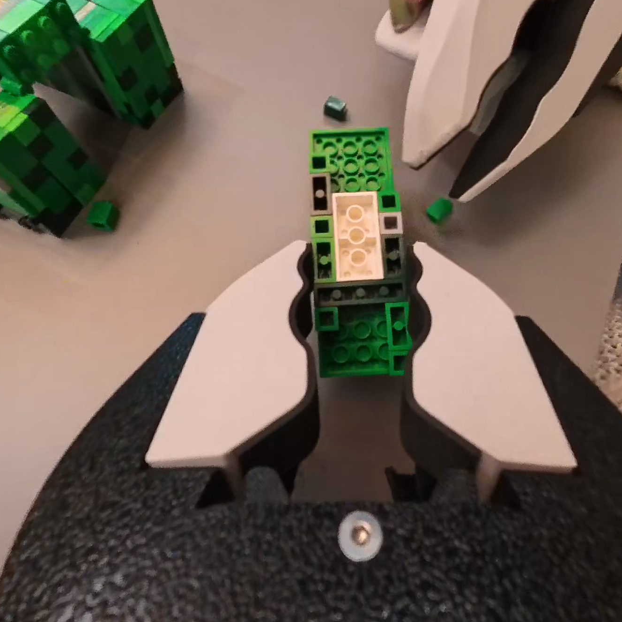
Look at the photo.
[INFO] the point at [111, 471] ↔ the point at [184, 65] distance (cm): 21.2
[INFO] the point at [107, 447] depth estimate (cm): 7.1
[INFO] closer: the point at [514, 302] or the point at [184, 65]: point at [514, 302]
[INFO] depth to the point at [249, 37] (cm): 20.9
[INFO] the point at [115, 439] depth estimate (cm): 7.2
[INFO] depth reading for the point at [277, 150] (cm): 19.1
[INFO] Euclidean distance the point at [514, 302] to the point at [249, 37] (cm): 20.9
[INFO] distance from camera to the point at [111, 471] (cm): 6.8
